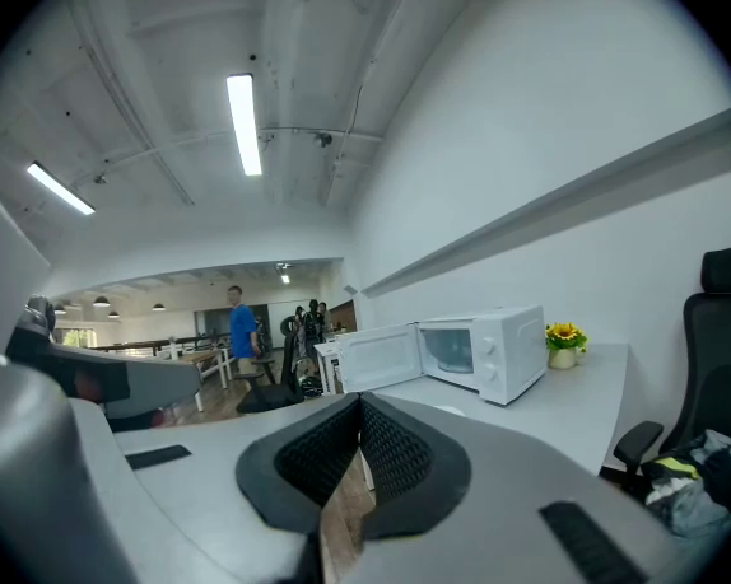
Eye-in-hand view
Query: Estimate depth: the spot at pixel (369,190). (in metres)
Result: around 2.479 m
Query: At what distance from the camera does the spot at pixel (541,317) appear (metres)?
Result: around 0.534 m
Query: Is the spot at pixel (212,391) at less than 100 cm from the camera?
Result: no
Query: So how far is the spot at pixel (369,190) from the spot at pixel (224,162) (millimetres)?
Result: around 2055 mm
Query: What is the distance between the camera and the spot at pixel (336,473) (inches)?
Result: around 3.1 in
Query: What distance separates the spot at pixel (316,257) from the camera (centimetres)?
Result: around 321.2 cm
